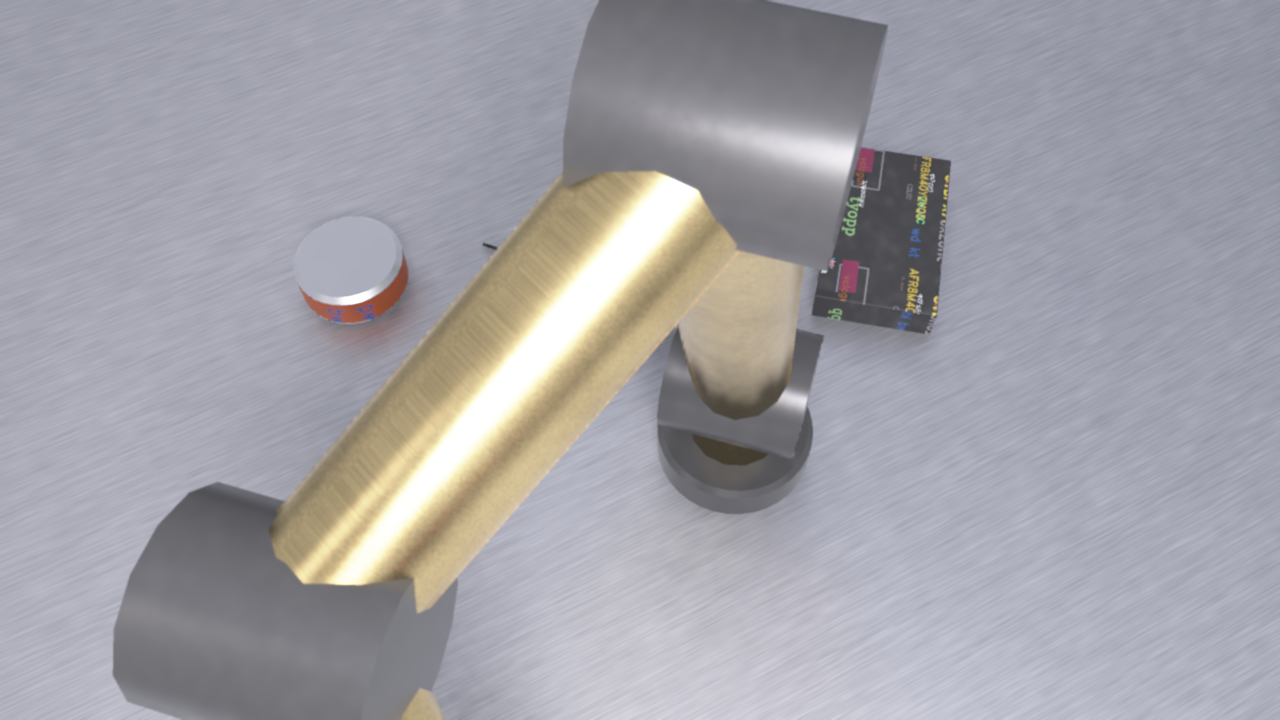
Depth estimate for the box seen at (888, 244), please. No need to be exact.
92 centimetres
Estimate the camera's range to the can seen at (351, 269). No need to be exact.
91 centimetres
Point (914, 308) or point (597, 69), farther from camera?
point (914, 308)
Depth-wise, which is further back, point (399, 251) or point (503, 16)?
point (503, 16)
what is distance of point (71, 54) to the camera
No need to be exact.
108 centimetres
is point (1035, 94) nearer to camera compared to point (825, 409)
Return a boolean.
false
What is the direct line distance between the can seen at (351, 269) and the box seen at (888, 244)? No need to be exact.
42 centimetres
